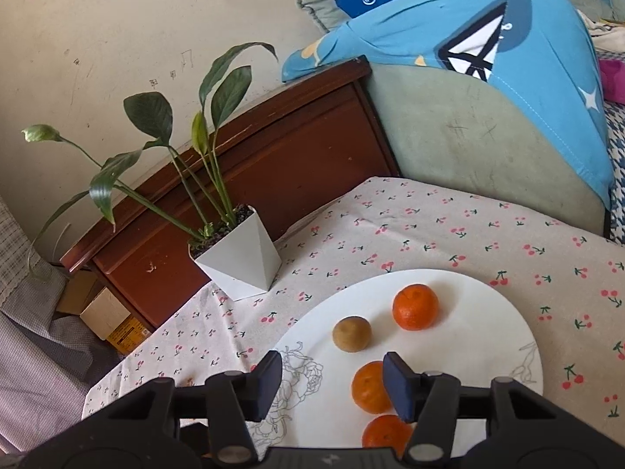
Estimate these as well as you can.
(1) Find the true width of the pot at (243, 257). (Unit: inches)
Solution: ~3.2 inches
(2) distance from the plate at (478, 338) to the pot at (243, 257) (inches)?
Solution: ~10.0 inches
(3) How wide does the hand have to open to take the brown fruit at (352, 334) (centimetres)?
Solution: ~2.9 centimetres
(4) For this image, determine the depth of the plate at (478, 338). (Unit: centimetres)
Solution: ~19.3 centimetres
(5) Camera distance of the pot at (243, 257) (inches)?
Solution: ~13.6 inches
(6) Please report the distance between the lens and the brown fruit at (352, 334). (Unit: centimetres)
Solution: ~23.0 centimetres
